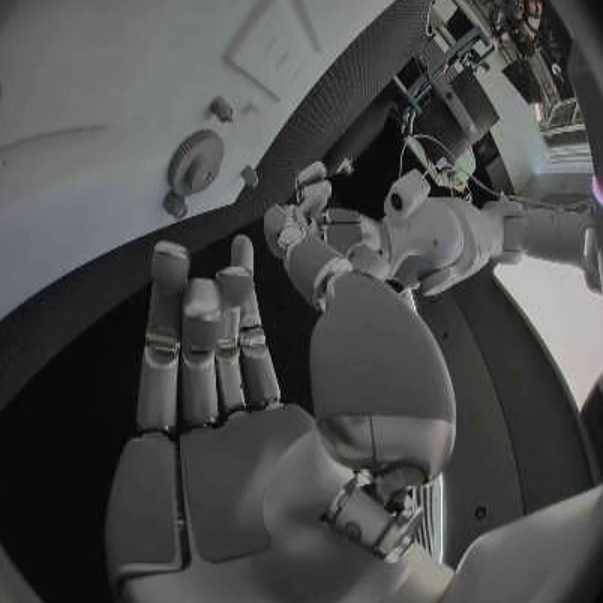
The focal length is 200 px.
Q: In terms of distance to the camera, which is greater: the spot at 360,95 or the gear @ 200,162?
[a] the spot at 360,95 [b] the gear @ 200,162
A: [a]
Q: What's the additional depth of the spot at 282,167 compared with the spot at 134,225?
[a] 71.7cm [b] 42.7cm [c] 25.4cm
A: [c]
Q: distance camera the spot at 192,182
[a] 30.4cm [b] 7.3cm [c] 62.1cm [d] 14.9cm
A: [d]
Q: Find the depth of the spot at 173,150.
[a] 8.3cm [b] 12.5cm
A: [b]
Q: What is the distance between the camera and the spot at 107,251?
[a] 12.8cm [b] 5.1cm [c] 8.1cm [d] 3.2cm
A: [a]
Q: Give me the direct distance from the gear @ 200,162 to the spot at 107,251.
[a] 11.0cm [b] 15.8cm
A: [a]
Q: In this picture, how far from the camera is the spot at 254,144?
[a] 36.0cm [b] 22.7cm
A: [b]
